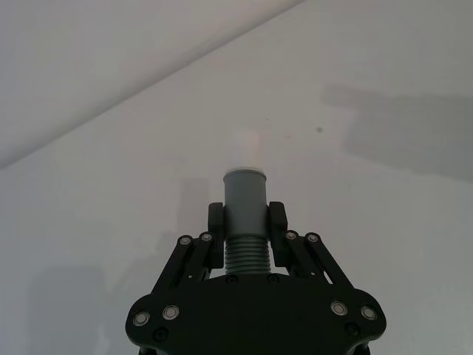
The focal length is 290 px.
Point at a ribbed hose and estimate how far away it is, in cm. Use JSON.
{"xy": [247, 253], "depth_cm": 14.9}
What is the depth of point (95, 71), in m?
0.30
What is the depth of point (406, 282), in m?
0.21
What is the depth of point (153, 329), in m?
0.09
